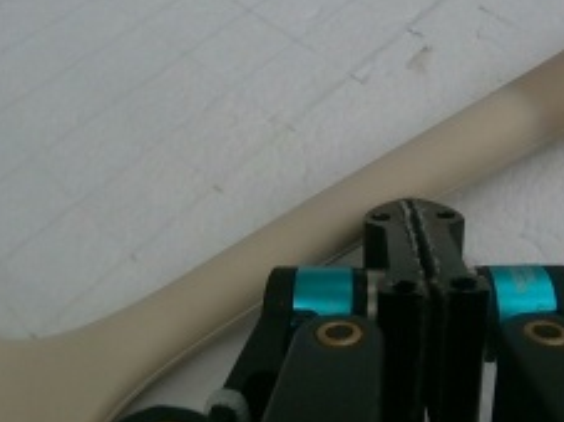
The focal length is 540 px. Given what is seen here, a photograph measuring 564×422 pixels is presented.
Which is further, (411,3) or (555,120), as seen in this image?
(411,3)

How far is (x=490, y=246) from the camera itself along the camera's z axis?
0.11 metres

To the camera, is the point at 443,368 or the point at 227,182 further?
the point at 227,182

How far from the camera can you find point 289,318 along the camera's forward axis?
0.07m

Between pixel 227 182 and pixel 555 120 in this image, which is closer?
pixel 555 120

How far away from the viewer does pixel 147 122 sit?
0.14 m

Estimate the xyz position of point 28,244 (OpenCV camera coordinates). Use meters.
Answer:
(-0.054, 0.007, 0.125)

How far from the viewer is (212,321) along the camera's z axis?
0.09 m

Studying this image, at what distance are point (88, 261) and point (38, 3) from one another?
93mm

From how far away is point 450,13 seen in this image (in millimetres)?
151

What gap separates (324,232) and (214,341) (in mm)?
26

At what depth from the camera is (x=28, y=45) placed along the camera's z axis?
0.16m

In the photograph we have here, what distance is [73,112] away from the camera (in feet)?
0.47

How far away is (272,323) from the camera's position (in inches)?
2.77

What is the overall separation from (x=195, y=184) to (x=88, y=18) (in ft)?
0.23

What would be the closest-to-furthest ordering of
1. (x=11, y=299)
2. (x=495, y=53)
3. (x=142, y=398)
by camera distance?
1. (x=142, y=398)
2. (x=11, y=299)
3. (x=495, y=53)

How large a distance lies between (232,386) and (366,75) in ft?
0.33

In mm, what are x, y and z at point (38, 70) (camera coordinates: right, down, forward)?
(-64, -37, 155)

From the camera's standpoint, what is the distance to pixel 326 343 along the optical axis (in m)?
0.06

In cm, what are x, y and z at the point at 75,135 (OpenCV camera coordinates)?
(-5.0, -1.8, 14.1)

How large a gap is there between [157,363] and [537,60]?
12.0cm

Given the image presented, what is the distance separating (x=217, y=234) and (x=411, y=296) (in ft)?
0.21

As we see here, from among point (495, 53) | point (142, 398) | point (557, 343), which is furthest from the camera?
point (495, 53)
